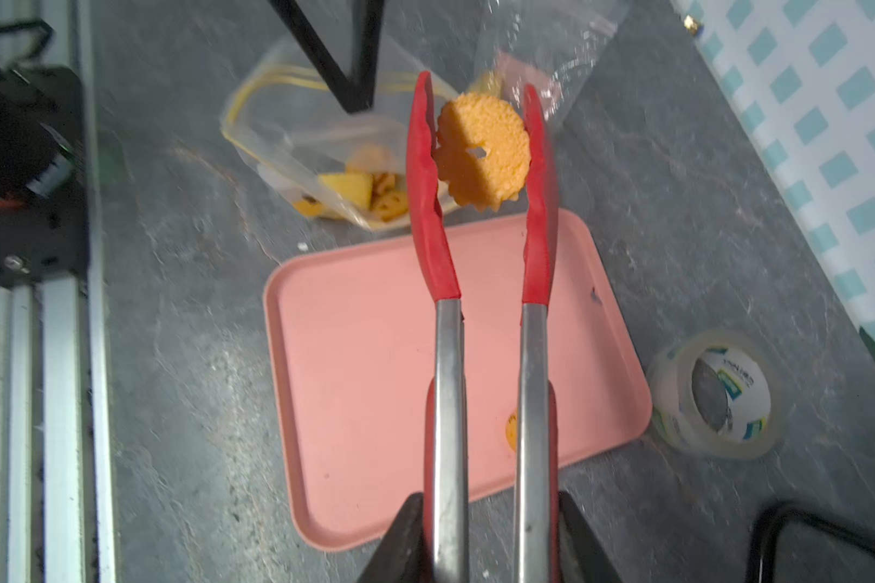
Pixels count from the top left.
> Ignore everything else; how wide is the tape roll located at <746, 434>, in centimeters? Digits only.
10.7
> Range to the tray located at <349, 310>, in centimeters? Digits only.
32.1
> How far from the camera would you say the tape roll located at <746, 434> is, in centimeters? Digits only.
31.2
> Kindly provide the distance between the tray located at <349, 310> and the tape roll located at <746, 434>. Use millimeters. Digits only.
359
